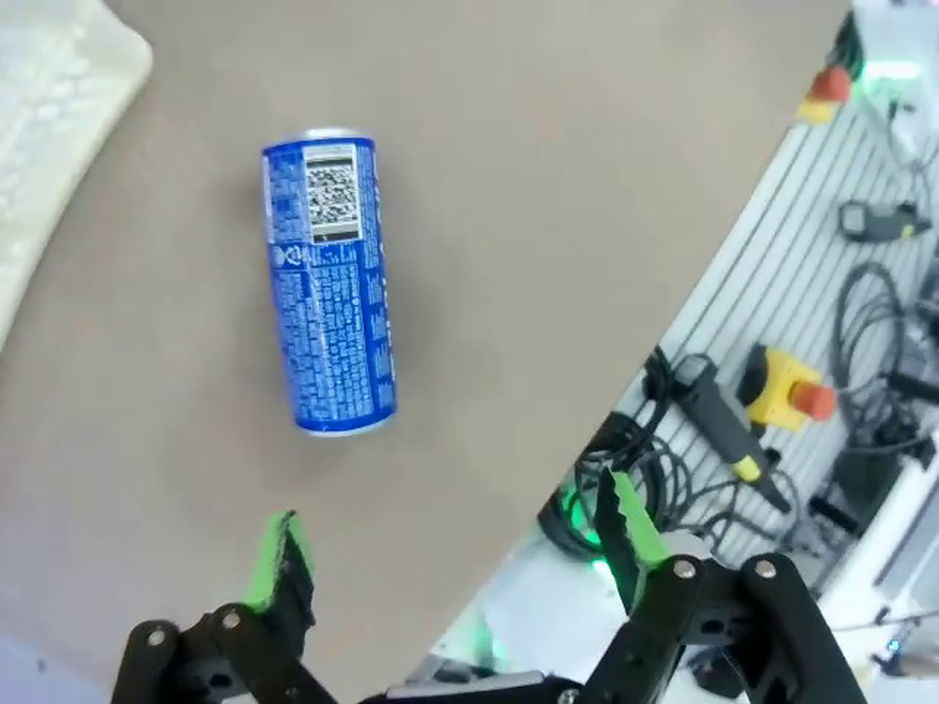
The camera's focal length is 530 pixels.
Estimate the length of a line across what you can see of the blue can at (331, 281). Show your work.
True span ~ 5.1 cm
Opposite edges: (273, 287), (385, 277)
Apparent span = sqrt((385 - 273)**2 + (287 - 277)**2) = 112 px
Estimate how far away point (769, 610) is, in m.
0.081
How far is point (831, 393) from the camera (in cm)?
46.4
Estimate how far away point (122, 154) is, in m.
0.213
